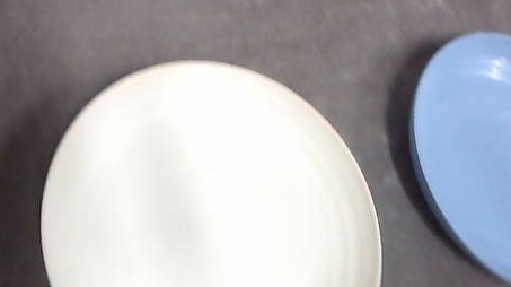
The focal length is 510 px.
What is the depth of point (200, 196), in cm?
31.9
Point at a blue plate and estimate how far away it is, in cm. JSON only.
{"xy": [486, 157], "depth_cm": 39.4}
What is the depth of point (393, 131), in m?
0.381
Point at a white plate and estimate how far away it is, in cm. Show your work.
Location: (210, 238)
Edge pixels: (42, 243), (380, 243)
Span in the image = 380 - 42 = 338 px
Actual span: about 20.3 cm
Distance from the camera = focal length * actual span / span in the image = 510 * 20.3 / 338 = 30.6 cm
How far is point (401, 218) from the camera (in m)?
0.360
